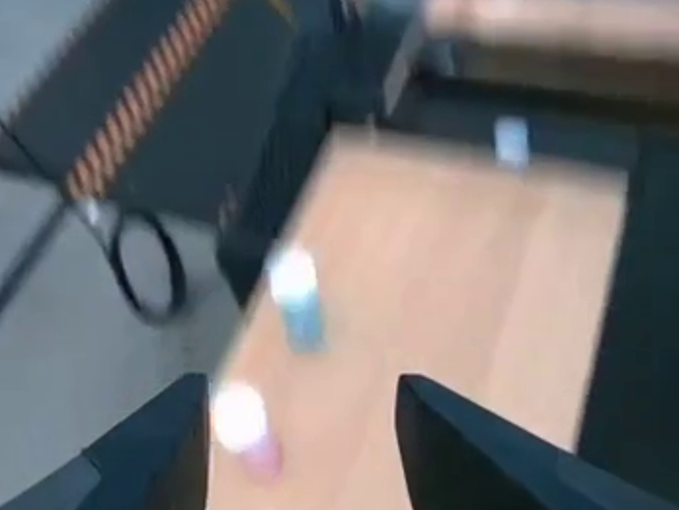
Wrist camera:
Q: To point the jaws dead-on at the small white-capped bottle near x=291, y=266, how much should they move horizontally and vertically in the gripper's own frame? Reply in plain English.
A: The sideways and vertical offset from the gripper's axis to the small white-capped bottle near x=291, y=266 is 0.011 meters right and 0.045 meters down.
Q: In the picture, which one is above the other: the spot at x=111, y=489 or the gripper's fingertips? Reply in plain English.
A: The gripper's fingertips appear above the spot at x=111, y=489 in the picture.
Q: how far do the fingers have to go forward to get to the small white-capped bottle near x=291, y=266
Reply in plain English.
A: Along the gripper's pointing direction, the small white-capped bottle near x=291, y=266 lies ahead of the fingertips by 0.231 meters.
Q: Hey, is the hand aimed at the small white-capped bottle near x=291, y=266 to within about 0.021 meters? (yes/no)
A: no
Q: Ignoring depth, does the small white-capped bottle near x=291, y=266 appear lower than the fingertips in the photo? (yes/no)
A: No.
